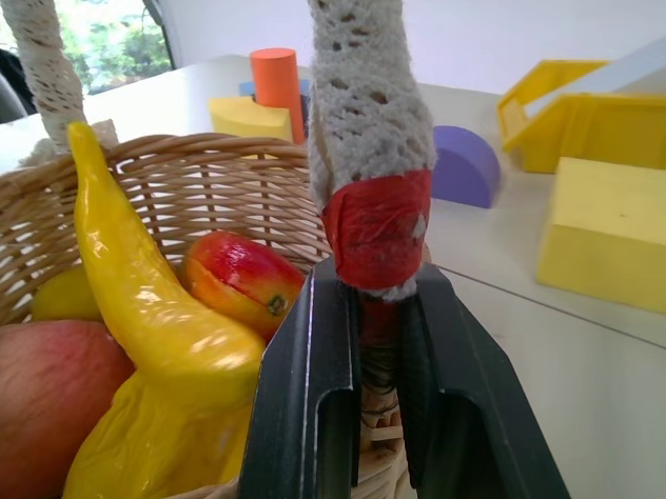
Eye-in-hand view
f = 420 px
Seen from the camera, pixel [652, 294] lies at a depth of 0.240 meters.
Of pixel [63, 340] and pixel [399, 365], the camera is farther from pixel [63, 340].
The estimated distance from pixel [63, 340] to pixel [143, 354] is 0.045 meters.
